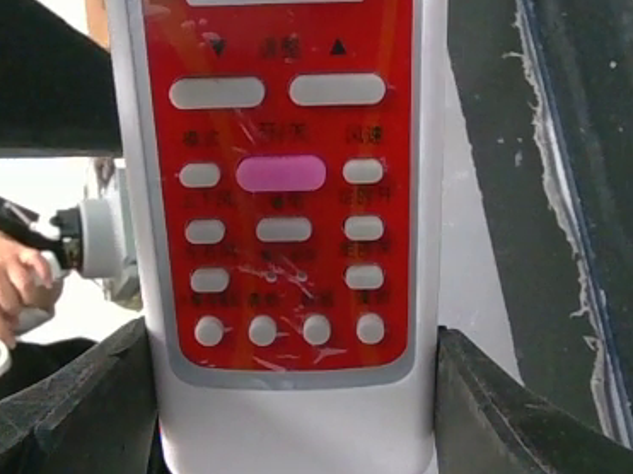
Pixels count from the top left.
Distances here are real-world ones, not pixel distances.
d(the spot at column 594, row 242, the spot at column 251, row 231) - 0.218 metres.
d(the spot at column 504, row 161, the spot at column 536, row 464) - 0.280 metres.
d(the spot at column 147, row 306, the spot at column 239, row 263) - 0.019 metres.
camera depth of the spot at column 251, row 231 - 0.122 metres.
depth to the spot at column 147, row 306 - 0.130 metres.
